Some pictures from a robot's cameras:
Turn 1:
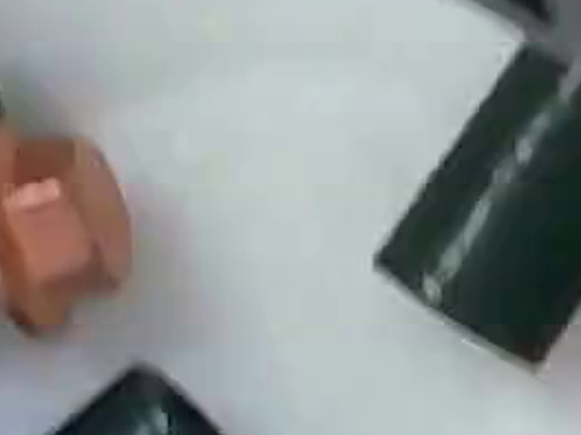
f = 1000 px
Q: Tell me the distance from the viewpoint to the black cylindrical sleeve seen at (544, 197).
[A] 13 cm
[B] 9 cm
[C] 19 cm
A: C
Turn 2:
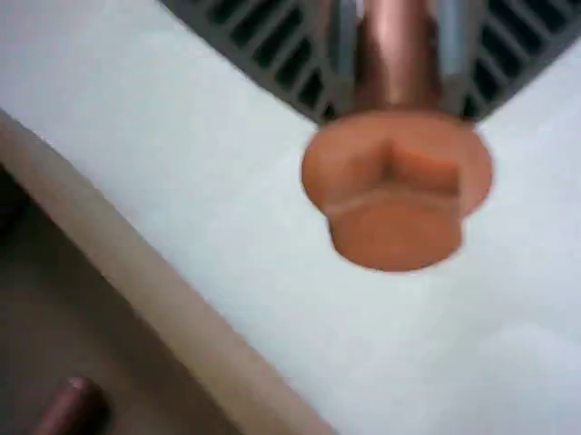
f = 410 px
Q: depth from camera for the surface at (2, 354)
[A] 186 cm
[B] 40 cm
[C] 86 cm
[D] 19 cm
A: D
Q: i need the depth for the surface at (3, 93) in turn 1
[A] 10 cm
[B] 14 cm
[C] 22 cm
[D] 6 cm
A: C
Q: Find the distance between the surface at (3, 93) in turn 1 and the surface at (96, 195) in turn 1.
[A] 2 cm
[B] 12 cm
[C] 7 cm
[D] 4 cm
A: D
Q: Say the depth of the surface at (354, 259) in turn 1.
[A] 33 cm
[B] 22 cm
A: B
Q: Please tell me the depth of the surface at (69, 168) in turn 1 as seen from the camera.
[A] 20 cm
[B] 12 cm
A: A
